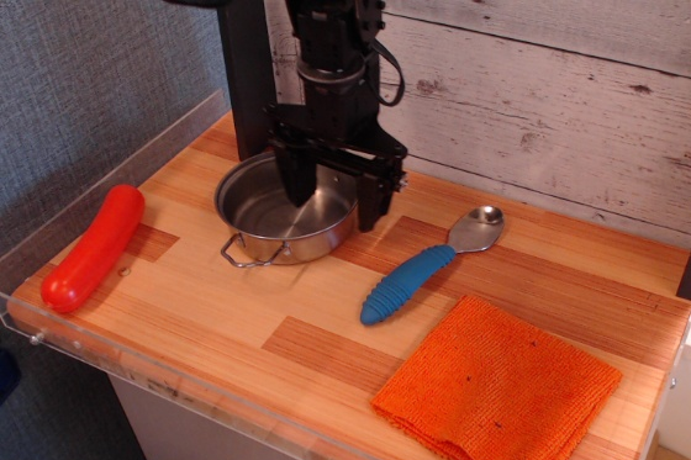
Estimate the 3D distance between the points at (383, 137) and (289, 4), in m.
0.10
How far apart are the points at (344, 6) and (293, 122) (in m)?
0.09
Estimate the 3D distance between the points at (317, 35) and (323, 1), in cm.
2.0
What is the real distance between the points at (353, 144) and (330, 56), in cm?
5.8
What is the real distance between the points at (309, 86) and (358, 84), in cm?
2.9
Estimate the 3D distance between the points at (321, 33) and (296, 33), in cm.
2.3
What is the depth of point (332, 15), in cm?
40.7
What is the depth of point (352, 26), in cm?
41.5
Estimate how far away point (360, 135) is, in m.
0.47
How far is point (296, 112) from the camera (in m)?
0.48
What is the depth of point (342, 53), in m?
0.42
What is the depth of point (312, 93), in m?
0.44
